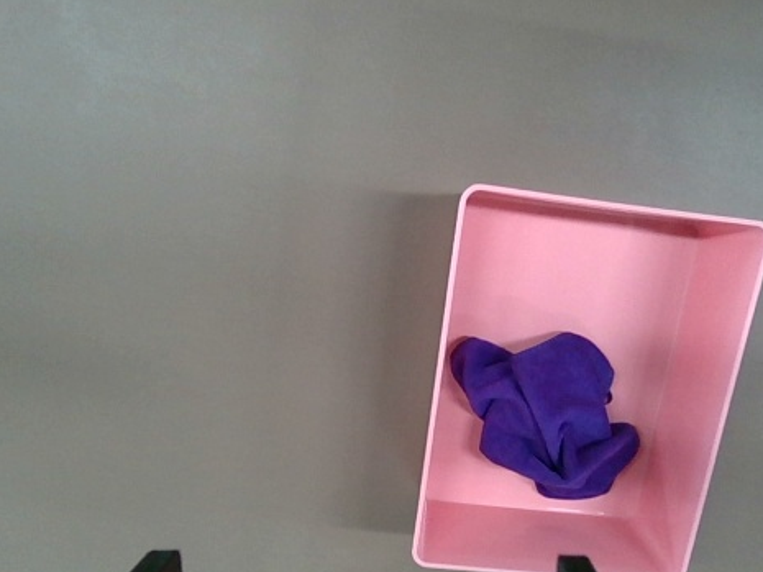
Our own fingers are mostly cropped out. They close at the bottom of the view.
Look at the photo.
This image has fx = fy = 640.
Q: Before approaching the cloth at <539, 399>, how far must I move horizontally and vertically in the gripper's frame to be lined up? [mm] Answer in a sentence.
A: It's 122 mm right and 42 mm down.
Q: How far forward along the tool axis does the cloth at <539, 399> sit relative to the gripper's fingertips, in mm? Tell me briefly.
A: Roughly 397 mm.
